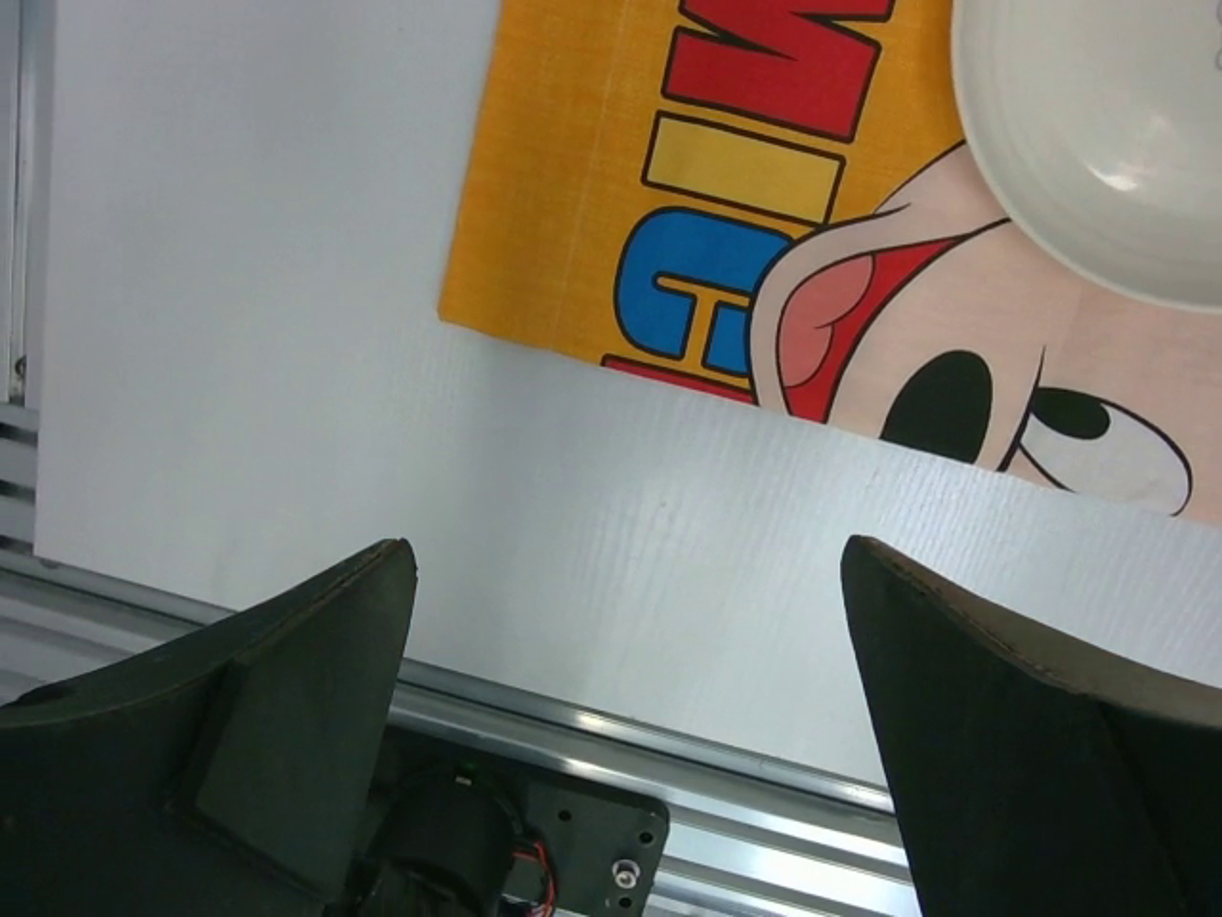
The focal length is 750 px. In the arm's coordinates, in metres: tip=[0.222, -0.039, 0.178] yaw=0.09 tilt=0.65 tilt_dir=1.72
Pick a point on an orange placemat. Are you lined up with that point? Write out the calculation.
Orange placemat: at (728, 199)
Where the gripper would land if lowered straight down: (650, 417)
Gap right in the picture ≈ 0.031 m
Gap up in the picture ≈ 0.086 m
Picture right, in the arm's axes = (cos(yaw), sin(yaw)) = (cos(0.09), sin(0.09)) = (0.996, 0.090)
Picture up, in the arm's axes = (-sin(yaw), cos(yaw)) = (-0.090, 0.996)
Move = gap right · picture right + gap up · picture up = 0.031 · (0.996, 0.090) + 0.086 · (-0.090, 0.996) = (0.023, 0.088) m
Target = tip + move = (0.222, -0.039) + (0.023, 0.088) = (0.245, 0.049) m
Length of the move = √(0.023² + 0.088²) = 0.091 m
Lined up (within 0.02 m)? 0.091 ≥ 0.02, so no
